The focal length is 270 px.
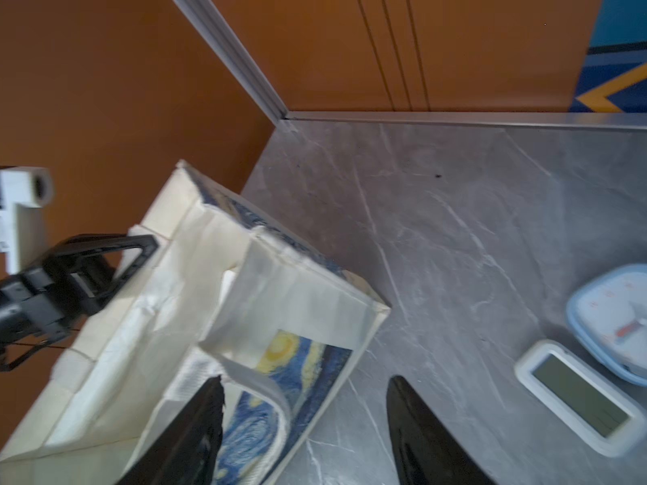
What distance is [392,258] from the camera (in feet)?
1.470

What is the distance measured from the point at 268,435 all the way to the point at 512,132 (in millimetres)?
509

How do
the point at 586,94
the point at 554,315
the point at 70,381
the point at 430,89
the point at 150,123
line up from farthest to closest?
the point at 150,123 → the point at 430,89 → the point at 586,94 → the point at 554,315 → the point at 70,381

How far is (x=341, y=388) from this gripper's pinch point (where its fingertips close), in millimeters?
351

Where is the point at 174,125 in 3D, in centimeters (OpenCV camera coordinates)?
(-33.0, -24.1, 57.4)

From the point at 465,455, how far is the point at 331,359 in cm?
26.8

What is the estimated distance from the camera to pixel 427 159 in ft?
1.584

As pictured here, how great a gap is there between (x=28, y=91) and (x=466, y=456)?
662mm

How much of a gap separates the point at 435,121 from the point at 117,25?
1.965ft

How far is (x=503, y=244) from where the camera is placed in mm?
383

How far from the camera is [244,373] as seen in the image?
0.187 metres

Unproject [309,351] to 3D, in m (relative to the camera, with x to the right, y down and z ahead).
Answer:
(-0.015, 0.105, 0.286)

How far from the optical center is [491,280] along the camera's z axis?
1.227 feet

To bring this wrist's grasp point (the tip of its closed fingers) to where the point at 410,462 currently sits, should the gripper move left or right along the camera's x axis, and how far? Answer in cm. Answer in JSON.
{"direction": "right", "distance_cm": 3.1}

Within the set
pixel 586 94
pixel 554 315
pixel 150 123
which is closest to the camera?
pixel 554 315

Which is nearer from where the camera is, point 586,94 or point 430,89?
point 586,94

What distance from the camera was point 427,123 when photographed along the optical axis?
51.1 centimetres

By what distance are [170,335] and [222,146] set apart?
480 millimetres

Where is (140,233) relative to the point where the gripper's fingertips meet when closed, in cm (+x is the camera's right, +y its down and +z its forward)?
(-18.8, -5.8, 17.9)

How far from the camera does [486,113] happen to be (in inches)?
18.37

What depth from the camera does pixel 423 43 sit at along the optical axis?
0.429 metres

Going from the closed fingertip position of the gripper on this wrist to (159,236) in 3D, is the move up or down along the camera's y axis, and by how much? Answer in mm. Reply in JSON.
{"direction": "up", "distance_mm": 55}

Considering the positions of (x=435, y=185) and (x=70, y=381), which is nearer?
(x=70, y=381)

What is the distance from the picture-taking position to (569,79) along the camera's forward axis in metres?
0.388

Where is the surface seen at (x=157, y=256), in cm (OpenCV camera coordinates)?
(-18.3, 1.4, 28.6)

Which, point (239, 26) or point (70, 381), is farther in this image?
point (239, 26)

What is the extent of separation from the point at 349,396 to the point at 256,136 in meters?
0.634
